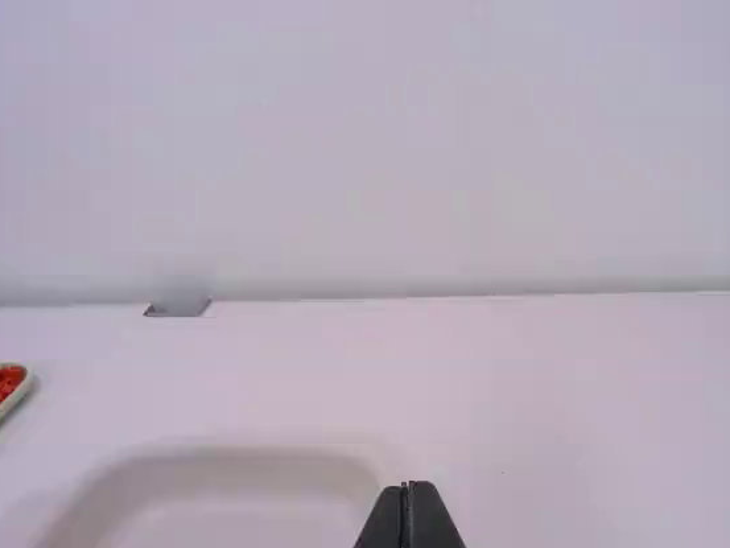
How do I get my jaws over to the white dish @ (222, 530)? Need all three directions.
Answer:
115 mm to the left / 179 mm down / 158 mm forward
